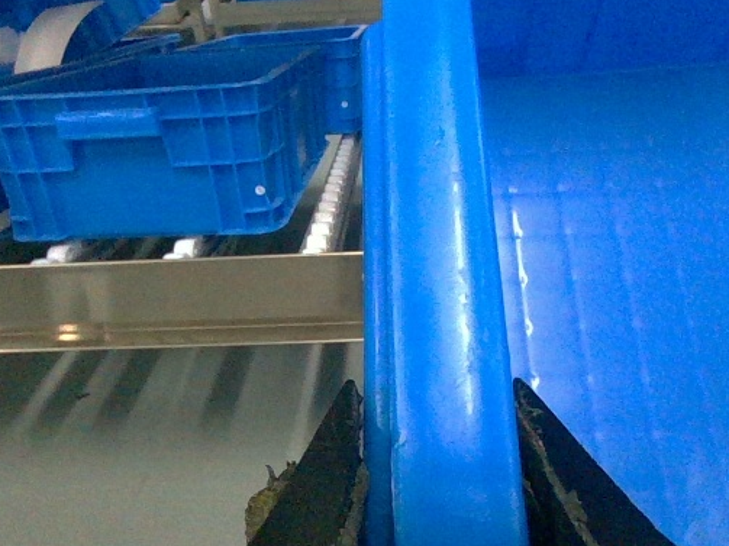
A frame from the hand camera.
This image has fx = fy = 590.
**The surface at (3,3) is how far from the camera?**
1033 millimetres.

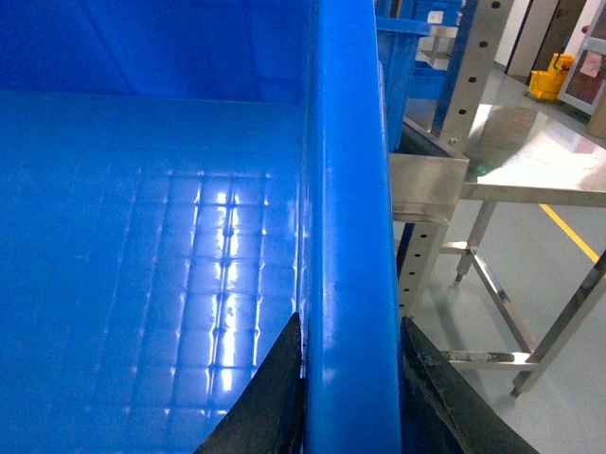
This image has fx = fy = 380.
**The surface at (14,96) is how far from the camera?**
285 millimetres.

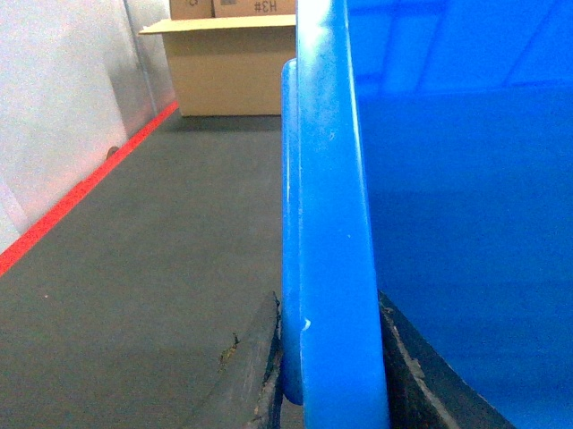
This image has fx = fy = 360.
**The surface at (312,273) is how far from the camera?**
73 millimetres.

